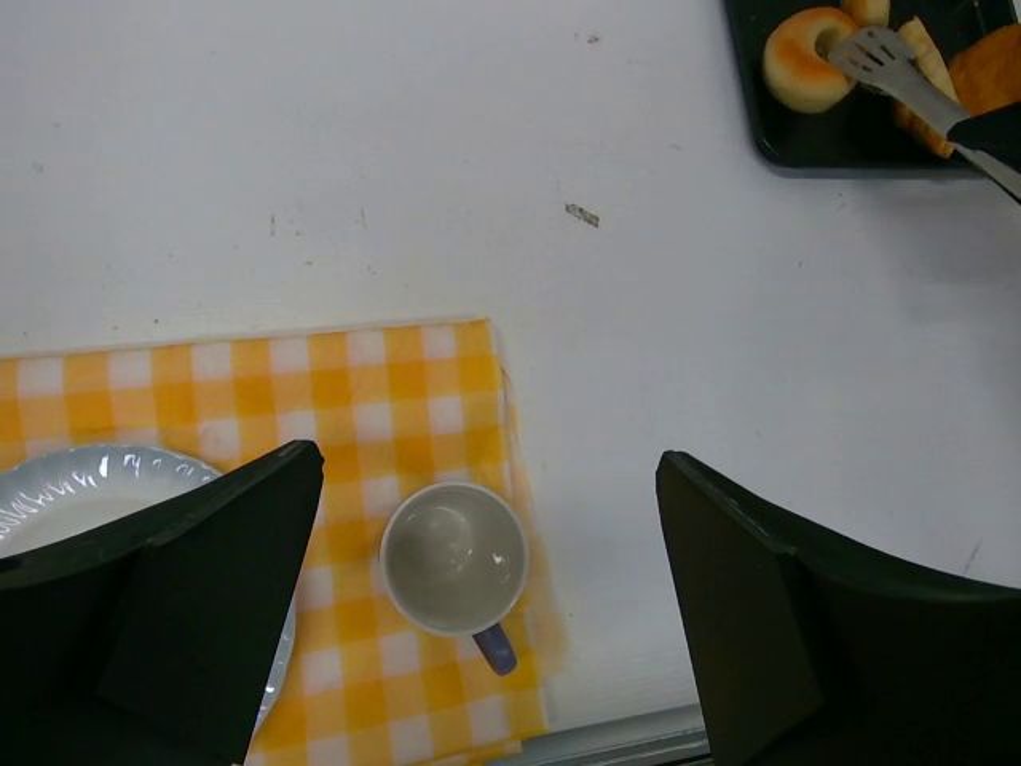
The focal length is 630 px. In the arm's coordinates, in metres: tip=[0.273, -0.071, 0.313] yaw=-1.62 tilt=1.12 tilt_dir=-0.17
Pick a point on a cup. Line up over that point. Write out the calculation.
Cup: pixel (455, 546)
Where the gripper would land: (409, 498)
Error right in the picture ≈ 0.035 m
Error up in the picture ≈ -0.026 m
Picture right, in the arm's axes = (cos(yaw), sin(yaw)) = (cos(-1.62), sin(-1.62)) = (-0.049, -0.999)
Picture up, in the arm's axes = (-sin(yaw), cos(yaw)) = (0.999, -0.049)
Move = error right × picture right + error up × picture up = 0.035 × (-0.049, -0.999) + (-0.026) × (0.999, -0.049) = (-0.028, -0.034) m
Target = tip + move = (0.273, -0.071) + (-0.028, -0.034) = (0.245, -0.105) m
Length of the move = √((-0.028)² + (-0.034)²) = 0.044 m
Lined up before the move (within 0.02 m)? 0.044 ≥ 0.02, so no
